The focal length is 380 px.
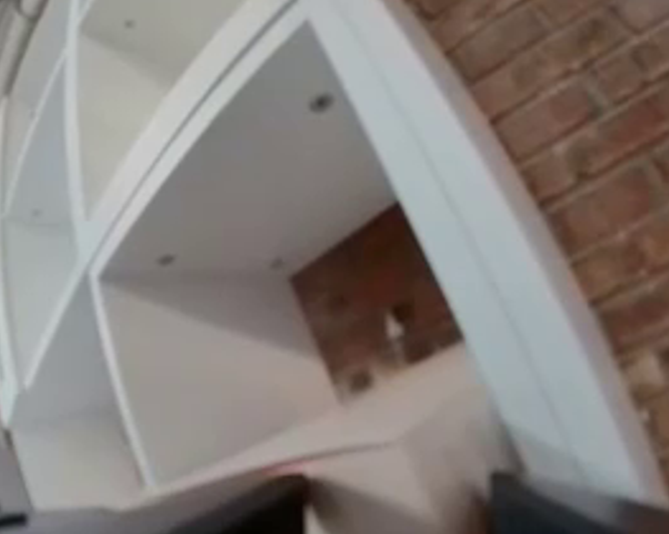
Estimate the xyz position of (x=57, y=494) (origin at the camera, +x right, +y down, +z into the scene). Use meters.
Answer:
(-0.622, 0.478, 0.677)

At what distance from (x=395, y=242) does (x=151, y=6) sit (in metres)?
0.424

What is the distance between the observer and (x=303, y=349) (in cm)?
42.5

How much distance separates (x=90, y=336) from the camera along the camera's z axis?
0.433m

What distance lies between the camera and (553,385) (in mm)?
93

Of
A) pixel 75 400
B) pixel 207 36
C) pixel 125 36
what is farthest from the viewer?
pixel 75 400

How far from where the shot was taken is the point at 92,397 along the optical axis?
2.361 feet

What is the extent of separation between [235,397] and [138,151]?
0.214 metres

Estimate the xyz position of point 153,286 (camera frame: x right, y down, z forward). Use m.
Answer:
(-0.157, 0.015, 0.322)

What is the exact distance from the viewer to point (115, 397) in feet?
2.657

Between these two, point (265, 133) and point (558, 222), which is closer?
point (265, 133)

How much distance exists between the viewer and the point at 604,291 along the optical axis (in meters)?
0.328

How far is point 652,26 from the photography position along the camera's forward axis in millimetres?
293

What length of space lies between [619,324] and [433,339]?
210 millimetres

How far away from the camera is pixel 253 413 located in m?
0.333

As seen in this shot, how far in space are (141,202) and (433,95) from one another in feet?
0.654

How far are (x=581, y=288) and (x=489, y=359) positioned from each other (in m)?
0.315

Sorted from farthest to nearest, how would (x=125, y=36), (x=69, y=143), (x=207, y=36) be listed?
(x=207, y=36)
(x=125, y=36)
(x=69, y=143)

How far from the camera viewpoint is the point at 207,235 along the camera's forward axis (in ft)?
0.995

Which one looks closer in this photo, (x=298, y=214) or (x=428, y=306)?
(x=298, y=214)

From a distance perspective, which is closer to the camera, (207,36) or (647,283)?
(647,283)

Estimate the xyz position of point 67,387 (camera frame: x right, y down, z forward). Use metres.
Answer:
(-0.463, 0.197, 0.583)

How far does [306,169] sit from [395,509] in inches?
9.12
